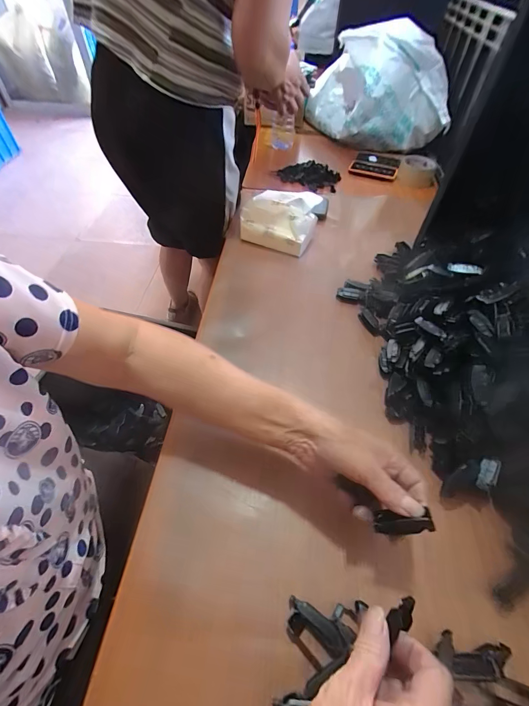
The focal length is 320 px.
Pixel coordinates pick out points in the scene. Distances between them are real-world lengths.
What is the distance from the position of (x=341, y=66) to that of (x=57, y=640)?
1.663 m

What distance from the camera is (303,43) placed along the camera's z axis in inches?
71.46

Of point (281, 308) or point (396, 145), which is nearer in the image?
point (281, 308)

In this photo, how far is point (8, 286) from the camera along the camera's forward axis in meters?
0.232

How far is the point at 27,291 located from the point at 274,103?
0.762m

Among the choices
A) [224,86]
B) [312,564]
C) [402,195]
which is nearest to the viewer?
[312,564]

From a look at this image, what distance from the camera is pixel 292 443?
0.308 meters

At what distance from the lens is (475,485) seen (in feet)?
1.148

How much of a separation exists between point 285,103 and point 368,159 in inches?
13.99

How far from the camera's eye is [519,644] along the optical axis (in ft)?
0.948

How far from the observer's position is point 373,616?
223 millimetres

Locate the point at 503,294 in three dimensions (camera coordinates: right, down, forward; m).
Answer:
(0.343, -0.083, 0.454)

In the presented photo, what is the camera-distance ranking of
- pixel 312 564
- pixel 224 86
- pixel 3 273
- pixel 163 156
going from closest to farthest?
pixel 3 273 < pixel 312 564 < pixel 224 86 < pixel 163 156

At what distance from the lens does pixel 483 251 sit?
20.61 inches

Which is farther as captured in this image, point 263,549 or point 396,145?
point 396,145

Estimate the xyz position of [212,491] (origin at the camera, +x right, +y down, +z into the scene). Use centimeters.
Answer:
(-6.0, 16.0, 36.4)

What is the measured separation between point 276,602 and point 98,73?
0.820 m

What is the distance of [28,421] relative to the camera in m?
0.271

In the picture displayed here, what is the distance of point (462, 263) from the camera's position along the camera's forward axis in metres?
0.530

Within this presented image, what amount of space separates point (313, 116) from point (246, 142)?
33.6 centimetres

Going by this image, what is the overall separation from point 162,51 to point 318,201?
340 mm

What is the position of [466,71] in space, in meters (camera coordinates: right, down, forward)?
(0.552, -0.768, 0.863)

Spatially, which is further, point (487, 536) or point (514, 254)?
point (514, 254)
